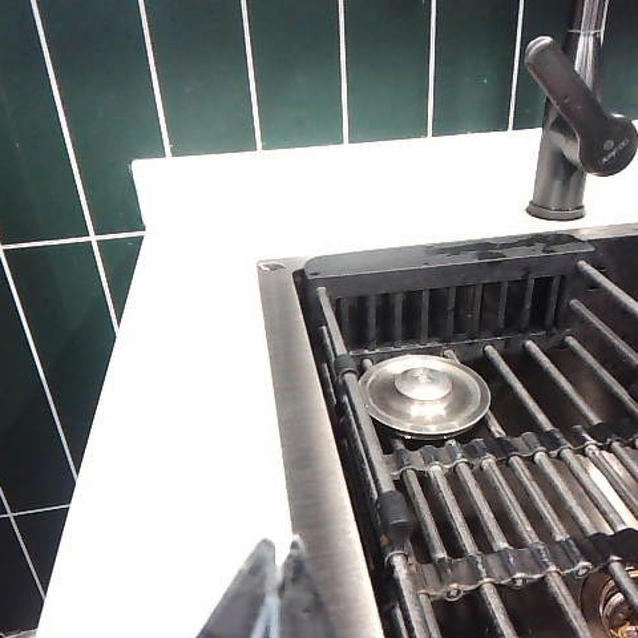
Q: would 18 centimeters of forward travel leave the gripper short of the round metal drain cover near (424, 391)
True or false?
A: True.
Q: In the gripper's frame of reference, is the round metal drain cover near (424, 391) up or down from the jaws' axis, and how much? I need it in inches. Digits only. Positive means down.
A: 5.8
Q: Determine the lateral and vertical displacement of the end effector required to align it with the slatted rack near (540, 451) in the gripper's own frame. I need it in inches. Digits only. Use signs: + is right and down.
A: [5.0, 6.4]
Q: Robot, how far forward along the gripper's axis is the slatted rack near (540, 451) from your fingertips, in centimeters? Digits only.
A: 21.4
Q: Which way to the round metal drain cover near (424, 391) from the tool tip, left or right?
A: right
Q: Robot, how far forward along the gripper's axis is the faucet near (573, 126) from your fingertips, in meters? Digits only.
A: 0.372
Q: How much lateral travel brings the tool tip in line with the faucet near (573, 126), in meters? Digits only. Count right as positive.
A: 0.169
